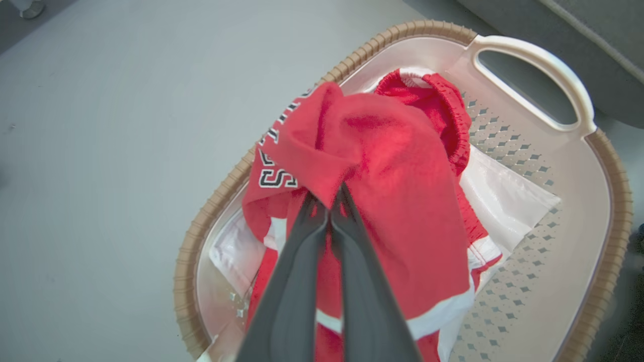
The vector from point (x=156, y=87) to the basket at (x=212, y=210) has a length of 24.4 cm.
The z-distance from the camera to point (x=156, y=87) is 30.6 cm.
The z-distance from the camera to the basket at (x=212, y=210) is 15.7 cm.
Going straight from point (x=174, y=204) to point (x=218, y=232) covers 14.9 cm.
